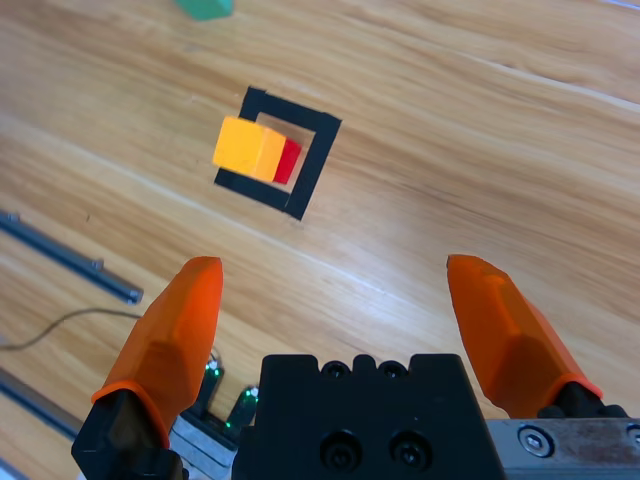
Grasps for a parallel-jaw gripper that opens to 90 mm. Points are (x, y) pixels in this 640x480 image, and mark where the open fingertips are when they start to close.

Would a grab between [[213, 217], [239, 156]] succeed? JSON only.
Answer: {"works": false, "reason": "finger_hits_object"}

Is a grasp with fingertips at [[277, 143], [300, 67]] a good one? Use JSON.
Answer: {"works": false, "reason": "finger_hits_object"}

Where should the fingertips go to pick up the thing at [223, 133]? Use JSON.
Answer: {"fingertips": [[243, 184], [268, 119]]}

